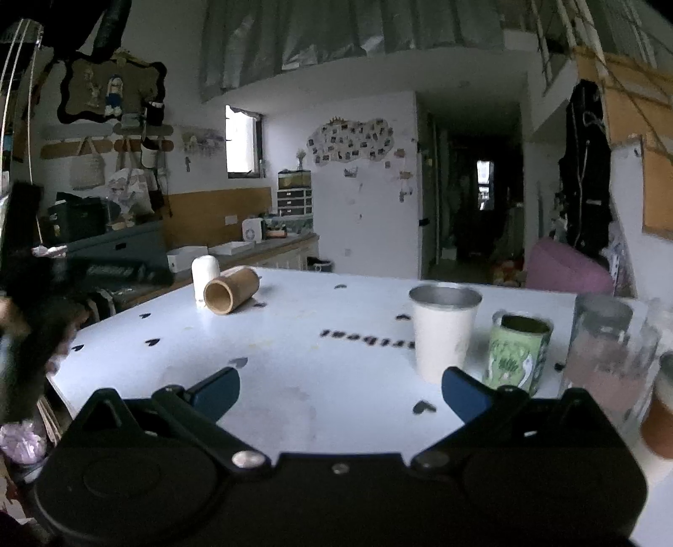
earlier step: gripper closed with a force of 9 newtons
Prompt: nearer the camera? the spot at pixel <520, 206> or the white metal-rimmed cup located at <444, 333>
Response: The white metal-rimmed cup located at <444, 333>

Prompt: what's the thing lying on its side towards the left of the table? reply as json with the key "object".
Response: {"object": "brown cylindrical cup"}

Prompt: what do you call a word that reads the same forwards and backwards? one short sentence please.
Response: it's called a palindrome.

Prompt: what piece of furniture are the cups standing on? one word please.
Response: table

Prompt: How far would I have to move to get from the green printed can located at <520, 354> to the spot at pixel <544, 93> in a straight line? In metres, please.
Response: ~1.8 meters

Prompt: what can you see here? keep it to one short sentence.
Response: there's a white table with several cups and containers, a black gripper, some bags on the wall and a pink seat in the back.

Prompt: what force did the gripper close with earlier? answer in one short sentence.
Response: it closed with a force of 9 newtons.

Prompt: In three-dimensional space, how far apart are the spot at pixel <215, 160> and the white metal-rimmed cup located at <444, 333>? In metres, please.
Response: ~2.8 meters

